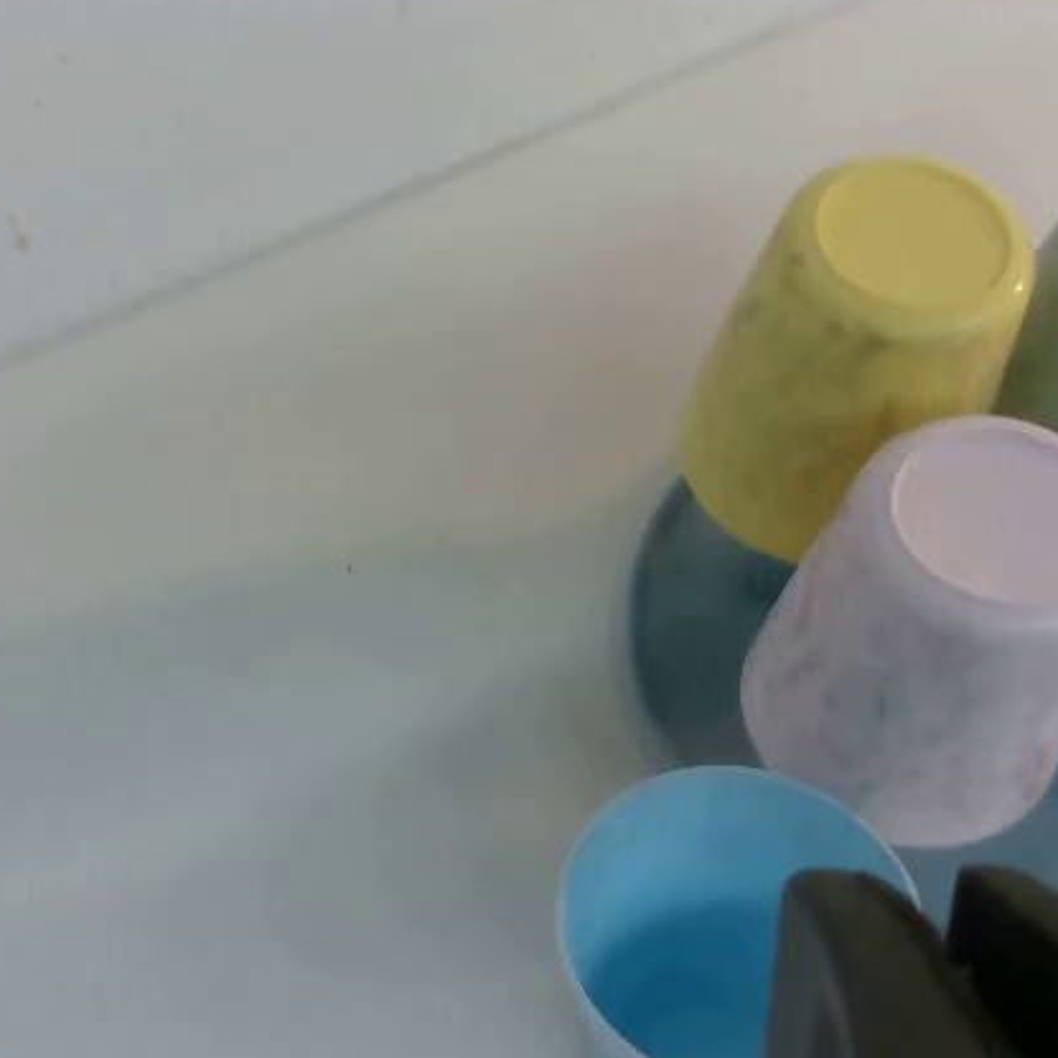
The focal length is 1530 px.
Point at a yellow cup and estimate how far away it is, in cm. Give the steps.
Location: (871, 326)
Edges: (755, 549), (962, 172)
Apparent size = sqrt((962 - 755)^2 + (549 - 172)^2) = 430 px
Real size ≈ 10.5 cm
Distance from the camera = focal length * real size / apparent size = 1530 * 10.5 / 430 = 37.4 cm
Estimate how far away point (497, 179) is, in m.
0.597
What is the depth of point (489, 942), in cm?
44.8
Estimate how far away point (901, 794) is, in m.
0.362
